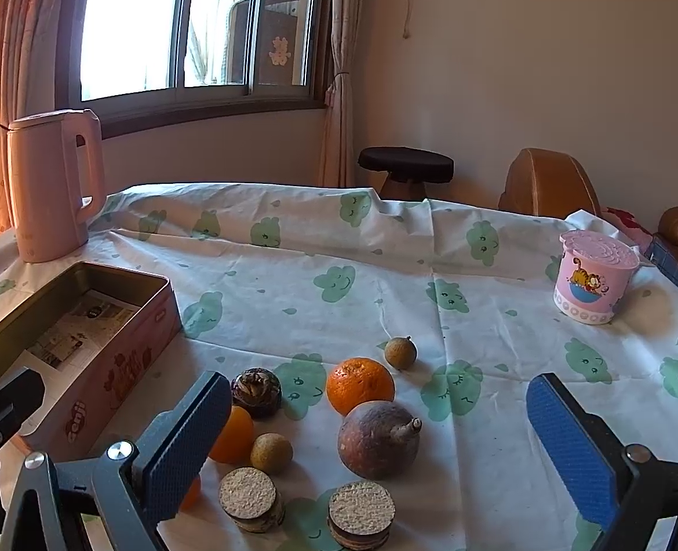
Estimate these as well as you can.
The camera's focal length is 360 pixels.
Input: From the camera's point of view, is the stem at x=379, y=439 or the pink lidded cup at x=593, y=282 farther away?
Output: the pink lidded cup
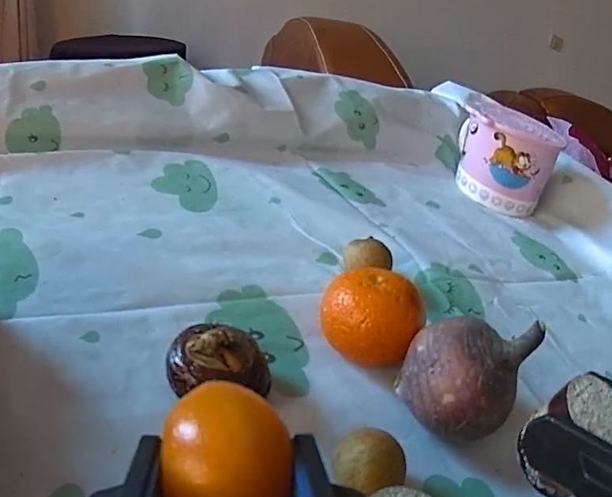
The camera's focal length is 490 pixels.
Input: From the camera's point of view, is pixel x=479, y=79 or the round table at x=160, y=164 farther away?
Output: pixel x=479, y=79
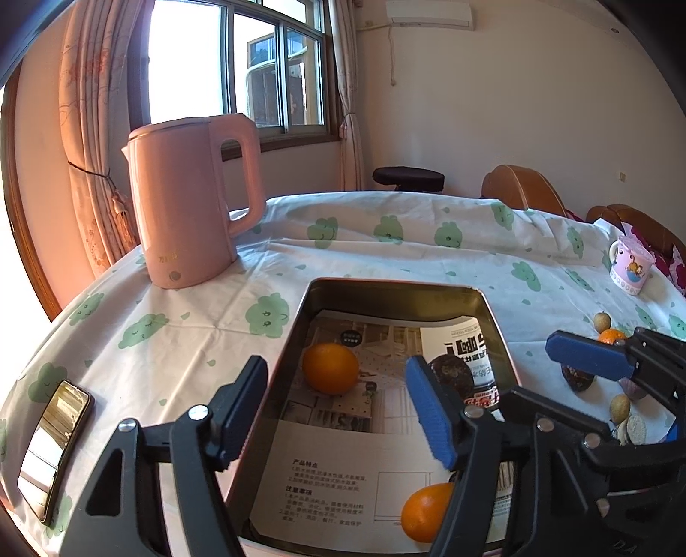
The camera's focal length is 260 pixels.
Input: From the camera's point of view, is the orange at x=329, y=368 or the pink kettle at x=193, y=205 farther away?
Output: the pink kettle
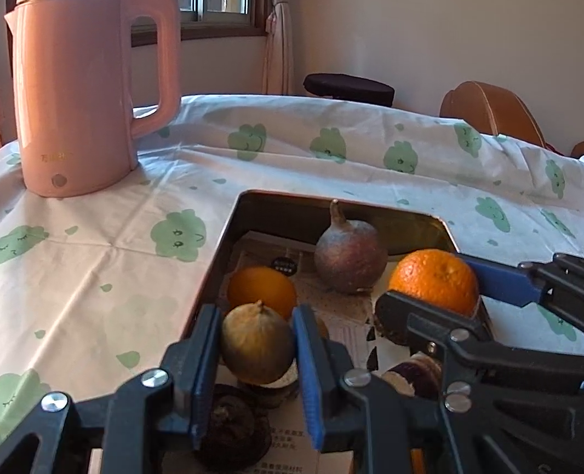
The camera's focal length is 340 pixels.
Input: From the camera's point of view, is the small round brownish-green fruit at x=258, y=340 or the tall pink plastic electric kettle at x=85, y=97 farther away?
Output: the tall pink plastic electric kettle
